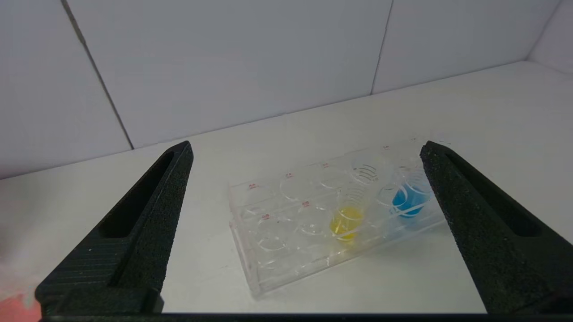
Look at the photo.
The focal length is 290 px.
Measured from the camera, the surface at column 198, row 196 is 35 centimeters away.
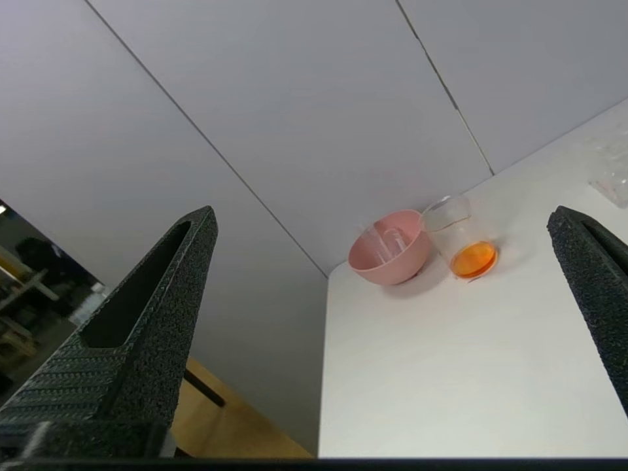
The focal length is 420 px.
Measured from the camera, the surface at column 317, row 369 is 109 centimeters away.
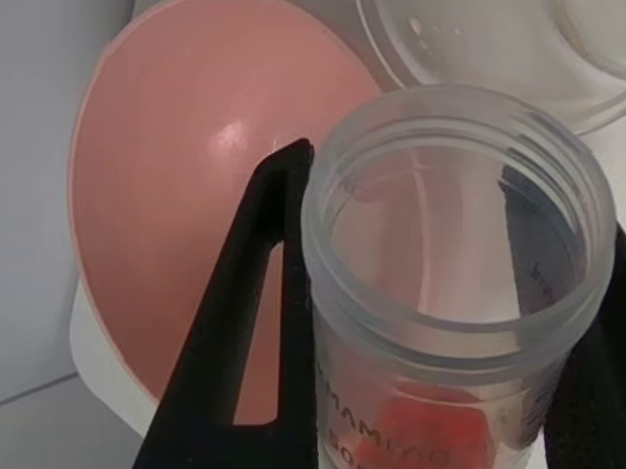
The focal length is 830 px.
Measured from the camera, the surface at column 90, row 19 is 36 centimeters away.
